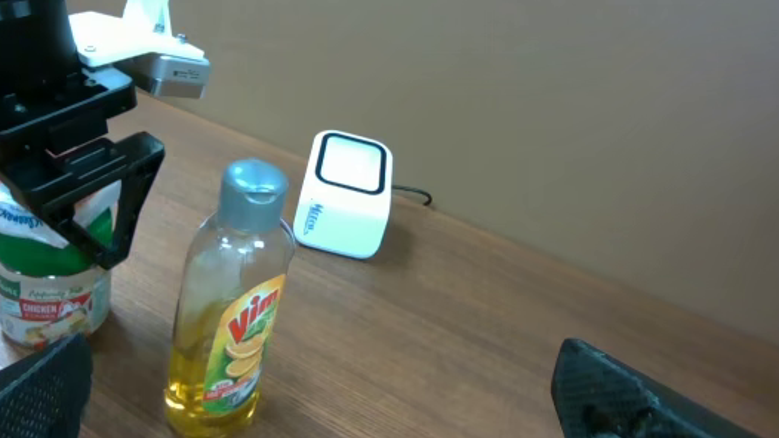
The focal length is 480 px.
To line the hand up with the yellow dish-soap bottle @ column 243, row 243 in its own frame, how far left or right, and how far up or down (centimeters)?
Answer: It's 3.8 cm to the left and 4.8 cm down.
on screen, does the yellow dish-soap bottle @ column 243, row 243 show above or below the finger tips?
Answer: The yellow dish-soap bottle @ column 243, row 243 appears above the finger tips in the shot.
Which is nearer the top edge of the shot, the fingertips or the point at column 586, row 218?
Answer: The point at column 586, row 218 is closer to the top edge than the fingertips.
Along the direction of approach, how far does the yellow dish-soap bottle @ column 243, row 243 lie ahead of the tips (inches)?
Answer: Estimated 4.8 in.
